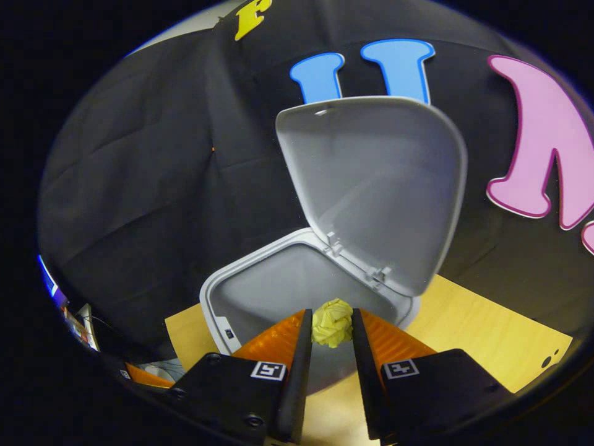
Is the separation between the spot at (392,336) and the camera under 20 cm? yes
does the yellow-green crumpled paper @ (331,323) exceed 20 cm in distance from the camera no
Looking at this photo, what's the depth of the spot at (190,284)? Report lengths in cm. About 62.1 cm.
